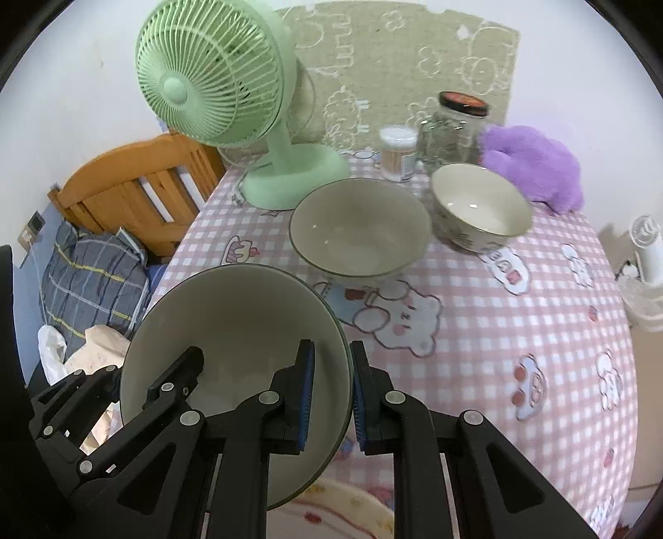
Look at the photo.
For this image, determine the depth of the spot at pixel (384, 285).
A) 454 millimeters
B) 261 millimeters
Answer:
B
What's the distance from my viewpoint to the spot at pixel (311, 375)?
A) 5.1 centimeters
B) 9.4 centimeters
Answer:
B
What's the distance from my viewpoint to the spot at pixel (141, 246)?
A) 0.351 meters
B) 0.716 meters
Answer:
B
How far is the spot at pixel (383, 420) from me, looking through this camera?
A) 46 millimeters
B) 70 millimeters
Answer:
B
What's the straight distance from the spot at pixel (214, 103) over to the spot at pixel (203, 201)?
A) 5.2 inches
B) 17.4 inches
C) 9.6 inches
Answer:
B
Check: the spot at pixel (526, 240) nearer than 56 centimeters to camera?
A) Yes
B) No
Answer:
A
